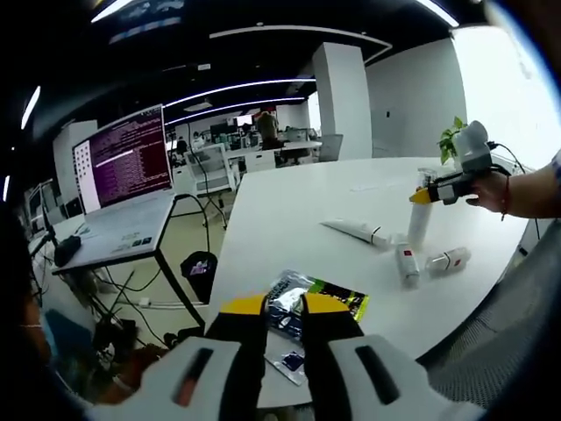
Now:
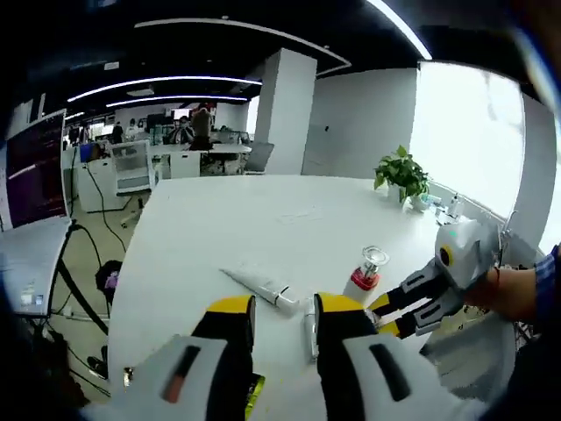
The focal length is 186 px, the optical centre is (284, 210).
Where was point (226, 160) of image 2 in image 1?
[299, 158]
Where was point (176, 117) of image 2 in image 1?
[239, 123]
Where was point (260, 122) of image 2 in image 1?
[324, 115]
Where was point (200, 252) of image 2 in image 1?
[298, 214]
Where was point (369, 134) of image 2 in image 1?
[428, 113]
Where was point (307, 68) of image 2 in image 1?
[354, 57]
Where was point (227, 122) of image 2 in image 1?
[290, 122]
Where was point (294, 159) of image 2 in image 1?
[363, 148]
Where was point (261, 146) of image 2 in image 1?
[330, 138]
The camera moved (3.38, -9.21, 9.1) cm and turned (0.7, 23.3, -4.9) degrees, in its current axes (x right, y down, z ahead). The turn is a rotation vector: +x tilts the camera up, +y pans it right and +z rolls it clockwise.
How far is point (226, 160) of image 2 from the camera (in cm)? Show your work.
Same point in image 1: (299, 158)
Lens distortion: small
With the camera's turn undone = (299, 158) rotated by (-0.7, -23.3, 4.9) degrees = (226, 156)
Disparity in y = 156 − 160 = -4 px, too small to triangulate
Estimated depth ≈ 274.3 cm
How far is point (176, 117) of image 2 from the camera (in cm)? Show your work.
Same point in image 1: (239, 123)
Lens distortion: too large to triangulate
Estimated depth ≈ 392.5 cm
